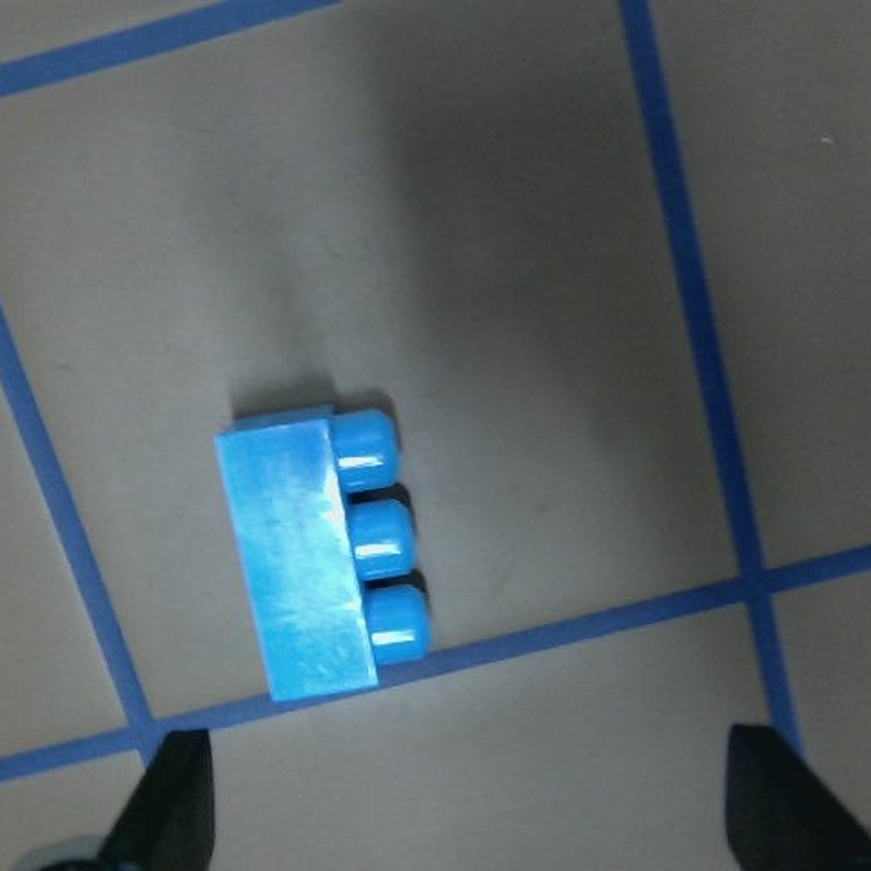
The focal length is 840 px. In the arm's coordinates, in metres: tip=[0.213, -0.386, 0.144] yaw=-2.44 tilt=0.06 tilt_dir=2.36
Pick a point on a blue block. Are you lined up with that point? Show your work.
Blue block: pixel (313, 545)
Where the gripper would land: (441, 523)
Error right in the image ≈ -0.044 m
Error up in the image ≈ 0.002 m
Image right, in the arm's axes = (cos(yaw), sin(yaw)) = (cos(-2.44), sin(-2.44)) = (-0.764, -0.645)
Image up, in the arm's axes = (-sin(yaw), cos(yaw)) = (0.645, -0.764)
Move = error right × image right + error up × image up = -0.044 × (-0.764, -0.645) + 0.002 × (0.645, -0.764) = (0.035, 0.027) m
Target = tip + move = (0.213, -0.386) + (0.035, 0.027) = (0.248, -0.359) m
Length of the move = √(0.035² + 0.027²) = 0.044 m
Lined up (within 0.02 m)? 0.044 ≥ 0.02, so no
